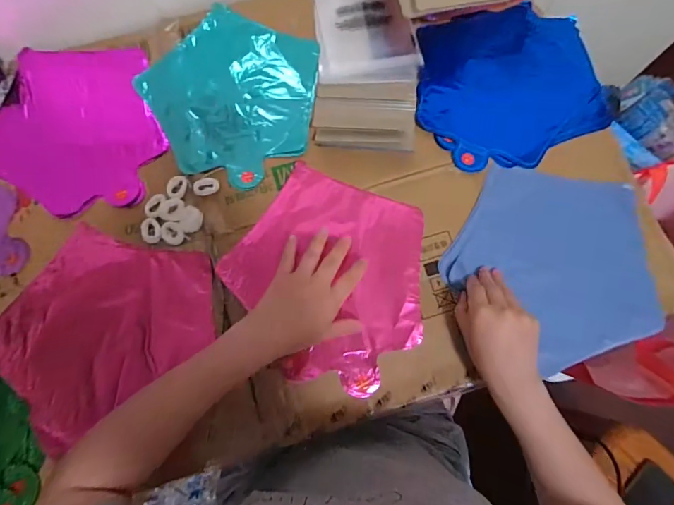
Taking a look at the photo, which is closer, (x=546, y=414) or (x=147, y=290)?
(x=546, y=414)

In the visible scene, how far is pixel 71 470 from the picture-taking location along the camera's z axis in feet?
1.080

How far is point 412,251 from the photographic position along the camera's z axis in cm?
47.2

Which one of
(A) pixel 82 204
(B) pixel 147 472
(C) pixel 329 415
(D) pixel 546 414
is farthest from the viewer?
(A) pixel 82 204

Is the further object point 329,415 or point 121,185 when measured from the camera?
point 121,185

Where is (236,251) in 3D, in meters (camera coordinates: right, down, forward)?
(-0.117, -0.001, 0.470)

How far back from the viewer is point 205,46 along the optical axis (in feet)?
1.783

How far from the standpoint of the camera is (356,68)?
53.5 cm

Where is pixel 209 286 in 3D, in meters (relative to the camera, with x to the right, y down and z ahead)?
(-0.147, 0.039, 0.469)

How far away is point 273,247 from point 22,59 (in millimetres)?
437

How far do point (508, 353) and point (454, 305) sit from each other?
84mm

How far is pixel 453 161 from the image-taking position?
19.52 inches

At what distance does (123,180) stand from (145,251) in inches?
3.94

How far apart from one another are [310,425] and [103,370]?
23.3cm

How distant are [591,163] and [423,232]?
24.3cm

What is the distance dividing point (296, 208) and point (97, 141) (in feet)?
0.896

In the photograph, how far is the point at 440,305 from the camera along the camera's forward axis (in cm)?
46.4

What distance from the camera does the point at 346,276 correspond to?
424 mm

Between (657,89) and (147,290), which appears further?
(657,89)

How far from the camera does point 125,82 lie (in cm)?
53.0

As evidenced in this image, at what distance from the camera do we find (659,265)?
1.575ft

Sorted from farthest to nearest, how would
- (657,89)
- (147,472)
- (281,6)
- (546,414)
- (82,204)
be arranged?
(657,89)
(281,6)
(82,204)
(546,414)
(147,472)

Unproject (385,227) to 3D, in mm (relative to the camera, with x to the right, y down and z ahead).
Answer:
(57, -29, 474)
